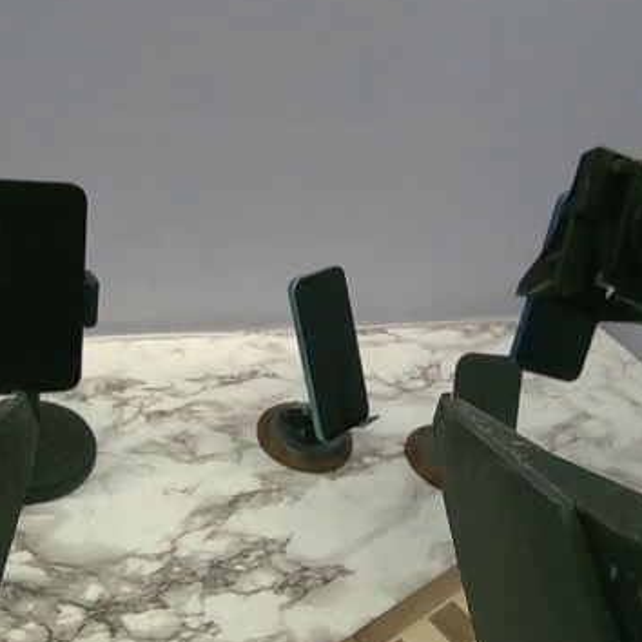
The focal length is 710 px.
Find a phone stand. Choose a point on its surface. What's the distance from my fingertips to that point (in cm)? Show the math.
Where the fingertips would meet: at (231, 419), depth: about 14.9 cm
Phone stand: at (287, 437), depth: about 66.6 cm
Ahead = object depth - fingertip depth = 66.6 - 14.9 = 51.7 cm
Right of the fingertips: about 3.0 cm
Down from the fingertips: about 8.2 cm
Total distance = sqrt(ahead^2 + right^2 + down^2) = sqrt(51.7^2 + 3.0^2 + 8.2^2) = 52.4 cm
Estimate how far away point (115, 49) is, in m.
0.611
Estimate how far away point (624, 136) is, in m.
0.874
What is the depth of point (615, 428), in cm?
80.2
